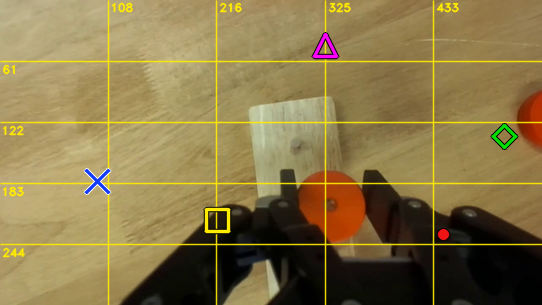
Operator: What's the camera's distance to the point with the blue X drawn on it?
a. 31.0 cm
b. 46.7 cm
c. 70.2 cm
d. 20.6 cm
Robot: d.
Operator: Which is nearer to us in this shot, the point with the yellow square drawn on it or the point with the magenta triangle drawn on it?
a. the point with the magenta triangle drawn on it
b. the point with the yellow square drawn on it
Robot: b.
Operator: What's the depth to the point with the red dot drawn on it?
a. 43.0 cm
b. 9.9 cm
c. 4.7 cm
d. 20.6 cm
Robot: b.
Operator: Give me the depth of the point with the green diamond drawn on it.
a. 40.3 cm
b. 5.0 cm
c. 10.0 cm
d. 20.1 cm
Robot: d.
